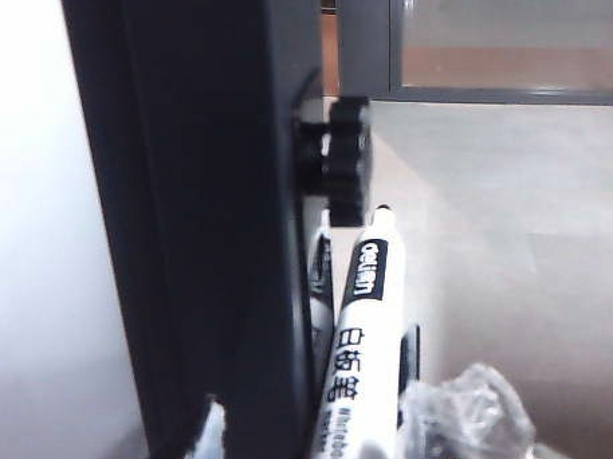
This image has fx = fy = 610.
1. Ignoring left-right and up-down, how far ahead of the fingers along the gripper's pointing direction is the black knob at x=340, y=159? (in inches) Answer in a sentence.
The forward distance from the fingertips along the tool axis to the black knob at x=340, y=159 is 0.7 inches.
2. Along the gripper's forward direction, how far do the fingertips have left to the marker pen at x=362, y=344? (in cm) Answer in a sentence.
Along the gripper's pointing direction, the marker pen at x=362, y=344 lies ahead of the fingertips by 2.2 centimeters.
